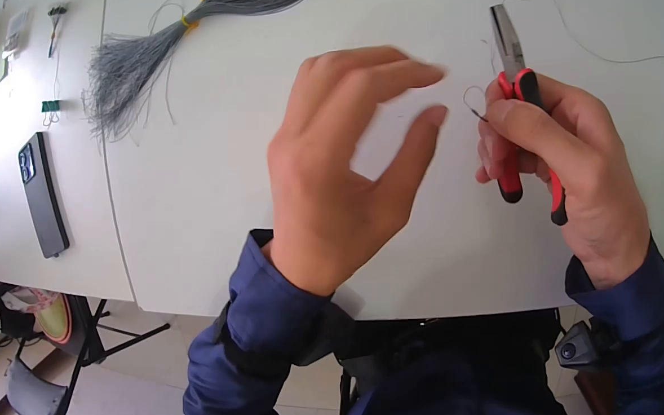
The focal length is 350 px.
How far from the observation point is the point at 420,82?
14.7 centimetres

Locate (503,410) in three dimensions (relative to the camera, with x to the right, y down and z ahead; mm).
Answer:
(145, 172, 231)

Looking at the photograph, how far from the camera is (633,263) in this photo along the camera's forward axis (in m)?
0.133

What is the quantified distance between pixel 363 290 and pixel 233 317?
0.112 meters

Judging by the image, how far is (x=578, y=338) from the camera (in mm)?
182

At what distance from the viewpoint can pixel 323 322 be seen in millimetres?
257

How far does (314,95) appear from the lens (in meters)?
0.147

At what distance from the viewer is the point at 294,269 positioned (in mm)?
186

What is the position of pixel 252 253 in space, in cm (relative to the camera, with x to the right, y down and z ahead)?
(-5.1, 2.8, 21.5)

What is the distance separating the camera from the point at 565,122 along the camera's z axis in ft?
0.502

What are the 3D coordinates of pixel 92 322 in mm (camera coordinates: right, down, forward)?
(-818, 363, 913)

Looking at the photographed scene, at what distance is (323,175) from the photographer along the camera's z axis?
0.462ft

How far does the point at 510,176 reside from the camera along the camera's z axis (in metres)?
0.197
